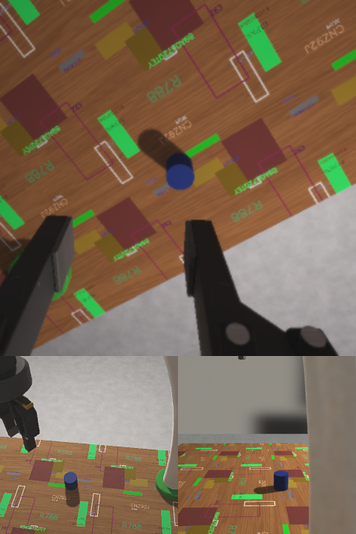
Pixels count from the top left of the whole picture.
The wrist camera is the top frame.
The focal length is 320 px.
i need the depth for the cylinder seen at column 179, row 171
From the lens, the cylinder seen at column 179, row 171 is about 38.8 centimetres away.

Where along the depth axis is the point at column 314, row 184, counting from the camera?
The point at column 314, row 184 is at a depth of 44.3 centimetres.

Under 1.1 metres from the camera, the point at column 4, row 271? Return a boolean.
true

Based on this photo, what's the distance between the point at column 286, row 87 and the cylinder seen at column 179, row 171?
The real-world distance between the point at column 286, row 87 and the cylinder seen at column 179, row 171 is approximately 16.5 centimetres.

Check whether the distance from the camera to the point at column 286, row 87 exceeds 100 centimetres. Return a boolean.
false

